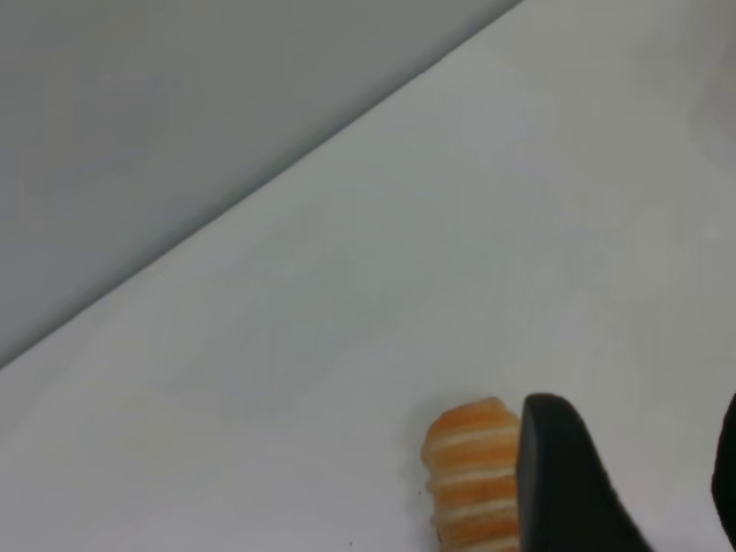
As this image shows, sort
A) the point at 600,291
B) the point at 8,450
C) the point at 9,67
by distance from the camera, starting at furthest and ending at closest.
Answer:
the point at 8,450 > the point at 600,291 > the point at 9,67

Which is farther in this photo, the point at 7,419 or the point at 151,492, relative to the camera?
the point at 7,419

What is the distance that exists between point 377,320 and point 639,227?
180mm

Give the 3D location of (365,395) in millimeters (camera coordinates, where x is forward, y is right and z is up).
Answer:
(456, -7, -72)

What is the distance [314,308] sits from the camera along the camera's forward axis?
1.607 feet

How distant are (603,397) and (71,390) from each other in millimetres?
366

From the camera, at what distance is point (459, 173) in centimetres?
50.4

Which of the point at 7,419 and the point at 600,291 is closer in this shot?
the point at 600,291

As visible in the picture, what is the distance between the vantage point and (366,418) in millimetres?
450

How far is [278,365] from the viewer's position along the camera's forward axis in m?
0.480

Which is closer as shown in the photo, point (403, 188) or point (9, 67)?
point (9, 67)

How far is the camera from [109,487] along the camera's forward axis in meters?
0.474

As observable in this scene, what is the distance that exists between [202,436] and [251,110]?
0.229 metres

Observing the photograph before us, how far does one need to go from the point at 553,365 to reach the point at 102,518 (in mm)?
308

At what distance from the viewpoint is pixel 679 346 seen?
0.422 m

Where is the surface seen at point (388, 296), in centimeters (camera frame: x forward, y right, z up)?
(48.0, 0.8, -0.8)

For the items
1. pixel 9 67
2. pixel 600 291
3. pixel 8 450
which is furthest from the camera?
pixel 8 450

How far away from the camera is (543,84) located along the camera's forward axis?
0.515 metres

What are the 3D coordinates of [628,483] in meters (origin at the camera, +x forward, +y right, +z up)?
(0.399, 0.142, -0.112)

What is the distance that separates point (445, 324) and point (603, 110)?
189 mm

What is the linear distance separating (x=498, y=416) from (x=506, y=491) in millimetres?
44

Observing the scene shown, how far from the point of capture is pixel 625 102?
1.618 feet

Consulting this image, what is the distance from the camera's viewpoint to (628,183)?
0.470 meters
